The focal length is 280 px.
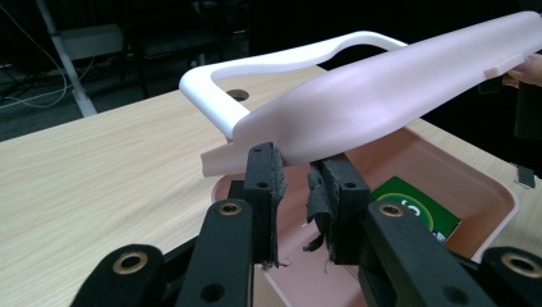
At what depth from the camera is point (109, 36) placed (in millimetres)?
1410

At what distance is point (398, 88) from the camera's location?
0.10m

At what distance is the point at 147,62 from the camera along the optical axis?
120.1cm

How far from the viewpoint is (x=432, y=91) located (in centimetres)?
10.7

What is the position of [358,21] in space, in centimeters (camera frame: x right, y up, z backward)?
(32.0, 48.6, -101.2)

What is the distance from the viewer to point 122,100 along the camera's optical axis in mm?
1582

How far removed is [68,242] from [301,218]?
0.26 metres

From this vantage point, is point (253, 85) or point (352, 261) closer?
point (352, 261)

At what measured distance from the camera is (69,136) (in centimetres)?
43.7

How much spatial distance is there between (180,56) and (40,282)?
1179 mm

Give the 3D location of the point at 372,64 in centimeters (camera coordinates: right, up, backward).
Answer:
(3.5, 3.1, -9.5)

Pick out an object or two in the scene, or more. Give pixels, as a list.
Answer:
- white handle (211, 82)

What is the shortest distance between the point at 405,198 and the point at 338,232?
0.24 meters

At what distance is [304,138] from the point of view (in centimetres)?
9.4

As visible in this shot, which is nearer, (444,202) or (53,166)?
(444,202)

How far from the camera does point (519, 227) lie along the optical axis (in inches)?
14.39

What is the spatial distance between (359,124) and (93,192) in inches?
14.84

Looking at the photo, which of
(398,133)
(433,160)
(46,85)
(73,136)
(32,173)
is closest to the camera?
(433,160)
